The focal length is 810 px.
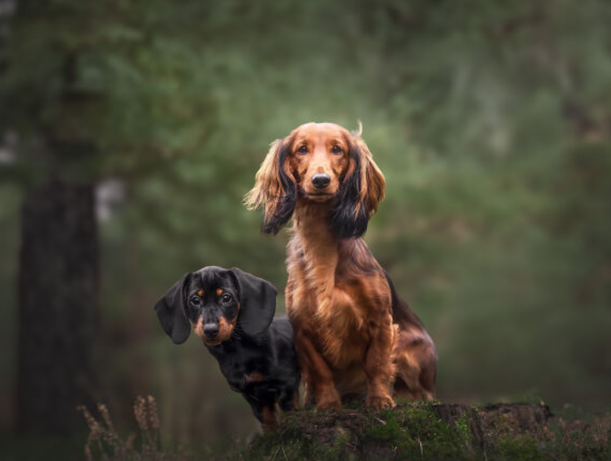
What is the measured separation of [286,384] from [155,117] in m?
6.07

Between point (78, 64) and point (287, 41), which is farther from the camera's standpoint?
point (287, 41)

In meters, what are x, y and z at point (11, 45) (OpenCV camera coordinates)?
(-3.50, -2.20, 9.67)

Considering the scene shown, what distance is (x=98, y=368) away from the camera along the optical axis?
37.1 ft

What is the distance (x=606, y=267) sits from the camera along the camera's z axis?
1758cm

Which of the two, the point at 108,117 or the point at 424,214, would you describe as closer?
the point at 108,117

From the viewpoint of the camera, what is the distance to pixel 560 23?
14.0m

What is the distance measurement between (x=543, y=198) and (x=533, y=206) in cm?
53

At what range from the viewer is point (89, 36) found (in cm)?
940

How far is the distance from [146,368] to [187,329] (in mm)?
11497

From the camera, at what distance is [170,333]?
4.88 metres

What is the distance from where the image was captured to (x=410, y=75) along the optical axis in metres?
14.5

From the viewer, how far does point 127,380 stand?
51.6 ft

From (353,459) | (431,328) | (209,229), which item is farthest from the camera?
(431,328)

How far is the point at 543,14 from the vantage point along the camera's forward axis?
13.9m

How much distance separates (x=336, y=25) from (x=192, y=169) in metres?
4.31

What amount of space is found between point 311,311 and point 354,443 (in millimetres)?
808

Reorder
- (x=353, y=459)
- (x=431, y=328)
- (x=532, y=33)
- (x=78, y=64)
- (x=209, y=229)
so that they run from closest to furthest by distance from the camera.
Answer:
(x=353, y=459)
(x=78, y=64)
(x=209, y=229)
(x=532, y=33)
(x=431, y=328)

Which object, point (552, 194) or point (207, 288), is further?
point (552, 194)

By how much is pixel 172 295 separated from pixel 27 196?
6990mm

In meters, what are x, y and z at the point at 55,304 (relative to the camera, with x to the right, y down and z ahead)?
(-3.39, 1.00, 11.00)

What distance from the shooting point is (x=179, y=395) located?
14250 millimetres

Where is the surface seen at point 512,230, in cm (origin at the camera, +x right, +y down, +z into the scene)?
(408, 0, 1595)
